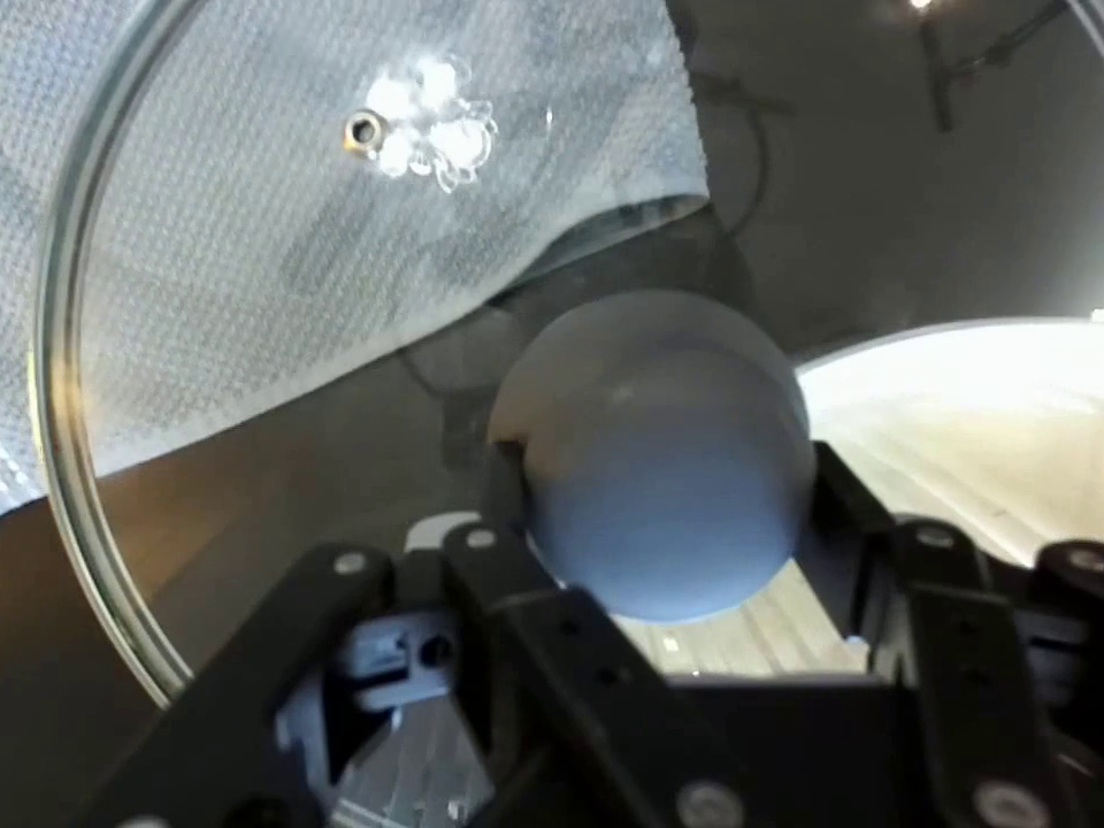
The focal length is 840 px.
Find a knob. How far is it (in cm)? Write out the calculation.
Position in the image: (667, 453)
Opposite edges: (597, 300), (729, 609)
Apparent size = √((729 - 597)² + (609 - 300)²) = 336 px
Physical size ≈ 6.3 cm
Distance from the camera = focal length × physical size / apparent size = 840 × 6.3 / 336 = 15.8 cm
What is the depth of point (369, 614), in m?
0.11
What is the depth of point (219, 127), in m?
0.28
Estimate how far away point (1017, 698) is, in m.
0.09
